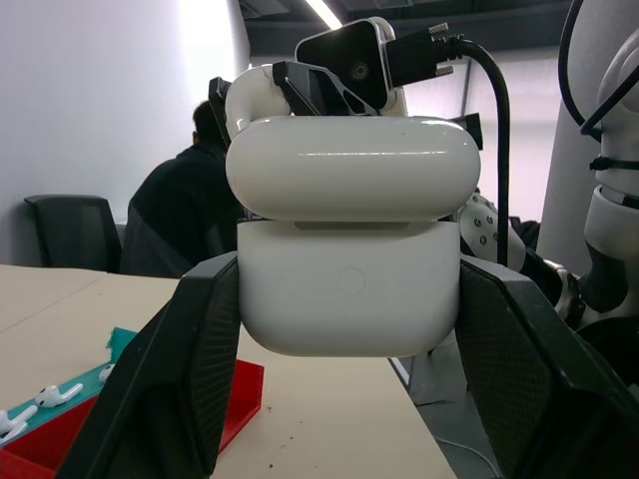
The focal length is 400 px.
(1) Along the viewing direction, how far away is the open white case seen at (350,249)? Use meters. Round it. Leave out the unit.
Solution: 0.08
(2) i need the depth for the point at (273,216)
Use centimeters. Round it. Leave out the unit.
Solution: 8
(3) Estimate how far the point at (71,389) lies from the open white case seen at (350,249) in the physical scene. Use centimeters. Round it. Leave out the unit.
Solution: 30
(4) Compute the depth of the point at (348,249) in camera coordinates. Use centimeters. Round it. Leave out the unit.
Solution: 8
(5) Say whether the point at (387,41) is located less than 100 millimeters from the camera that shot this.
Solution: no
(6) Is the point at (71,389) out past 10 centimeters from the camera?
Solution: yes
